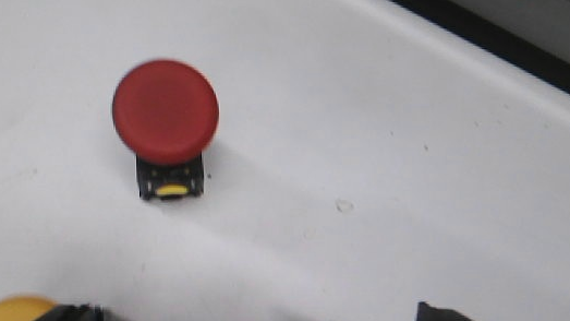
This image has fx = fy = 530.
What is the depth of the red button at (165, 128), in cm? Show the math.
Real size ≈ 3.7 cm
Edge pixels: (116, 133), (217, 124)
Apparent size = √((217 − 116)² + (133 − 124)²) = 101 px
Distance from the camera = focal length × real size ÷ apparent size = 530 × 3.7 ÷ 101 = 19.4 cm
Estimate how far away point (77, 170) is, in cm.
25.9
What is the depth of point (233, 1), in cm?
28.7
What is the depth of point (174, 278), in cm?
25.6
